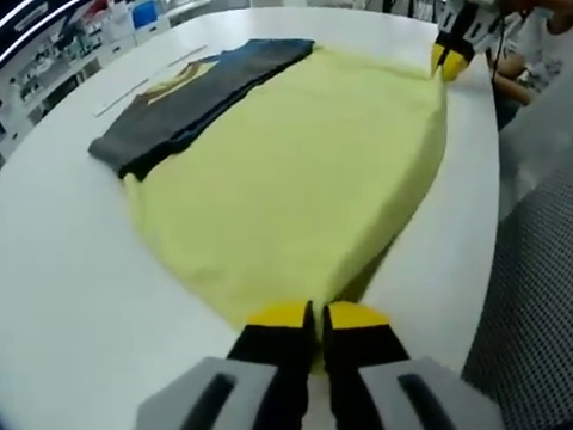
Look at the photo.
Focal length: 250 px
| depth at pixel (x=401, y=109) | 21.5cm |
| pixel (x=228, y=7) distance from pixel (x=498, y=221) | 294.9cm |
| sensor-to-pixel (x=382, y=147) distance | 18.6cm |
